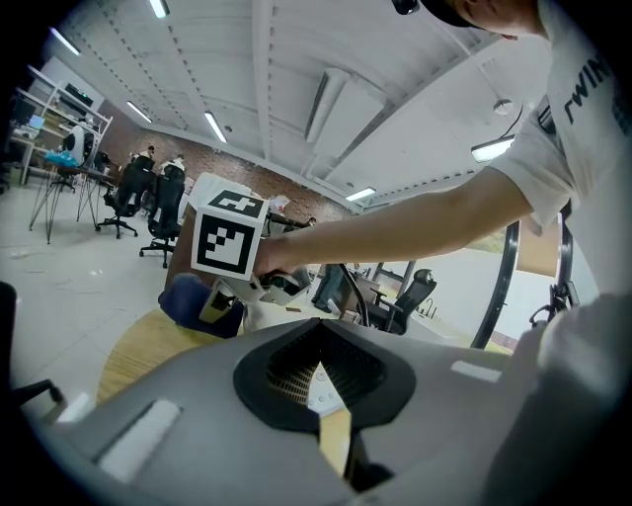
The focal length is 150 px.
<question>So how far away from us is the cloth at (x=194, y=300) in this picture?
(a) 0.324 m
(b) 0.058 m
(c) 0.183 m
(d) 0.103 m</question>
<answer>(c)</answer>
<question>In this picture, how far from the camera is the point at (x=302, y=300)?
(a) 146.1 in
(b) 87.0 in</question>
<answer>(b)</answer>
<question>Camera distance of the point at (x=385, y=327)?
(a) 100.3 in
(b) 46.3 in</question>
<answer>(b)</answer>
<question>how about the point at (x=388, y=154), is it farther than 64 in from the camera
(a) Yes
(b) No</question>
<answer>(a)</answer>
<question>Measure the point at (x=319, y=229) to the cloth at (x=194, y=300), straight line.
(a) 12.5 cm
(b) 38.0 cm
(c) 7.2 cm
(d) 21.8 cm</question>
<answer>(d)</answer>
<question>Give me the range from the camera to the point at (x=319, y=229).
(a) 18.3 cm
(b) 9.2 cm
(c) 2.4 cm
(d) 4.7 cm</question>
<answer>(a)</answer>
